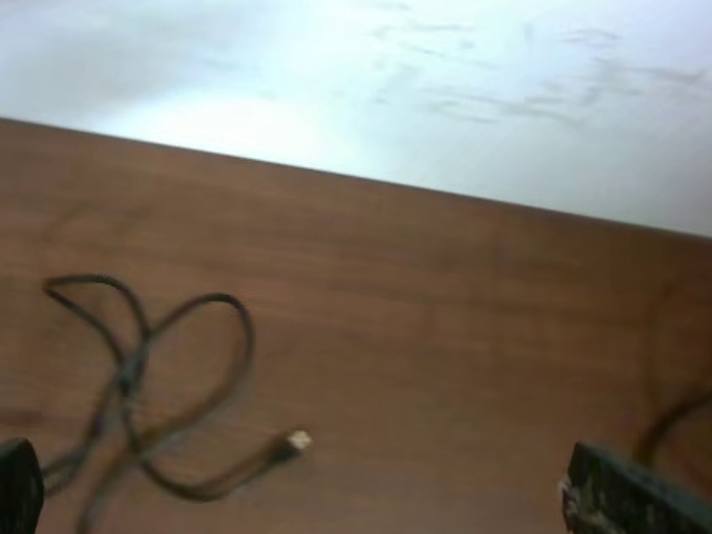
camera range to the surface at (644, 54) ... 35 cm
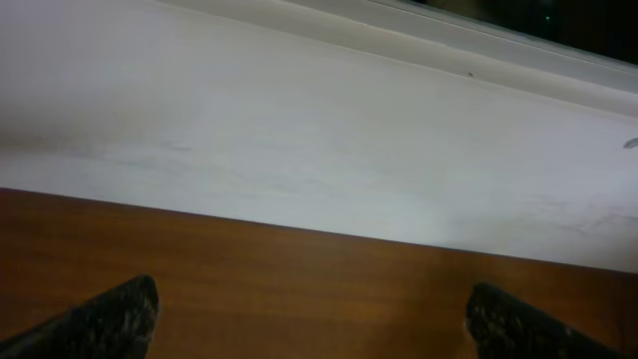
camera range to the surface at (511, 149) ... 39 cm
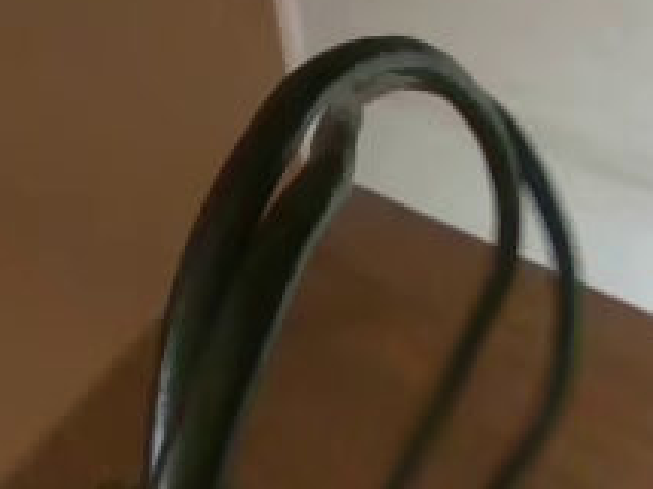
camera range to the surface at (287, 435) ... 74 cm
